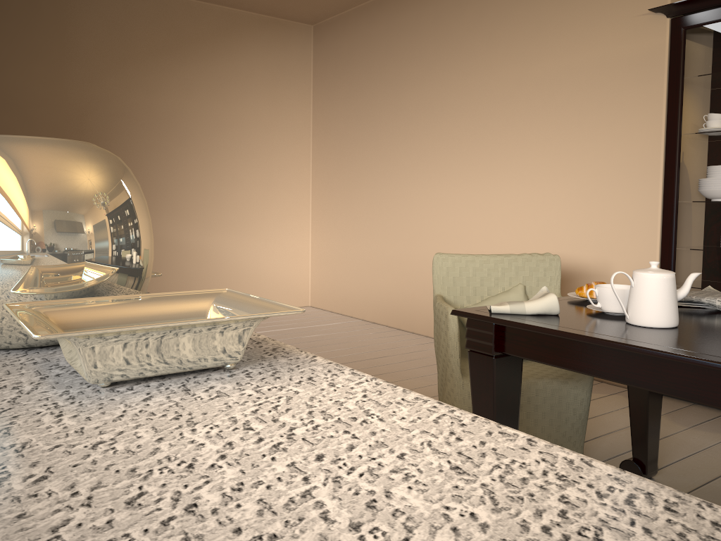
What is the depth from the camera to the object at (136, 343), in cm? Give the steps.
Edges: (22, 328), (302, 311)
Real size across the line of sight ~ 22.7 cm
Size in the image = sqrt((302 - 22)**2 + (328 - 311)**2) = 281 px
Focal length ~ 620 px
Distance = focal length * real size / size in the image = 620 * 22.7 / 281 = 50.1 cm
